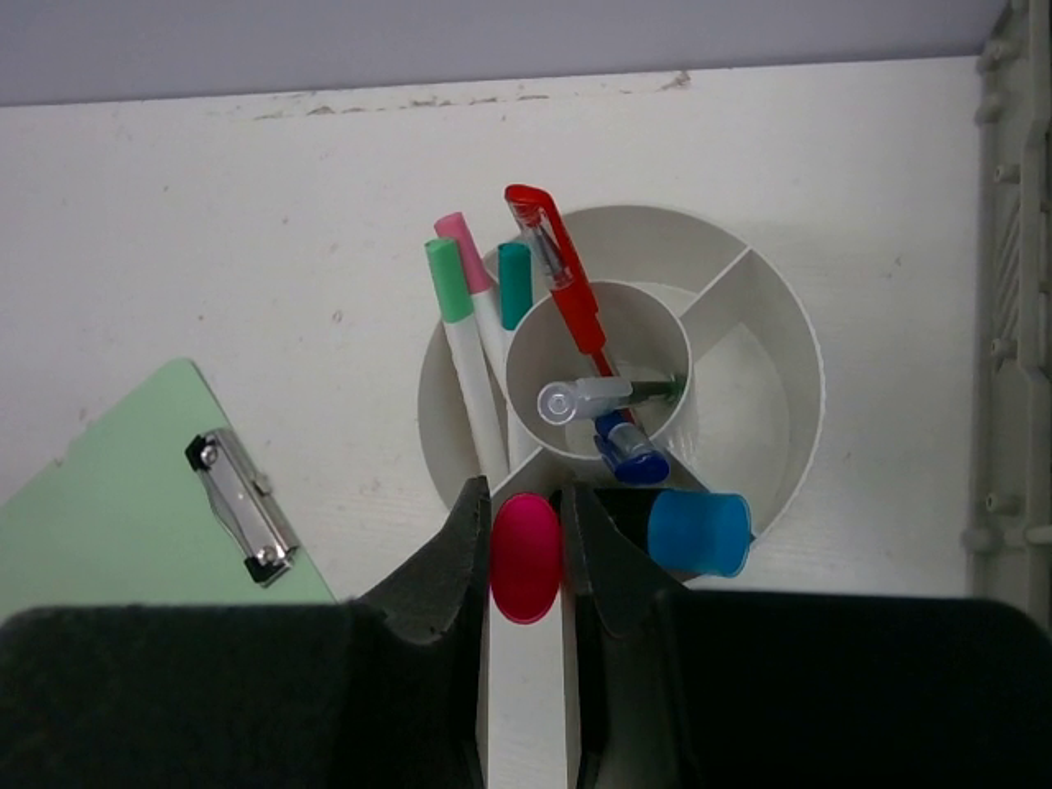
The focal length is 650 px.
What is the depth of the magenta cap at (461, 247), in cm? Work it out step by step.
True size ≈ 3.1 cm
Edge pixels: (445, 216), (483, 291)
Size in the image = √((483 − 445)² + (291 − 216)²) = 84 px
Depth = focal length × true size ÷ size in the image = 650 × 3.1 ÷ 84 = 24.0 cm
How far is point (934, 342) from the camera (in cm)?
29.7
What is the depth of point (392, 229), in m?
0.388
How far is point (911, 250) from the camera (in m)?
0.310
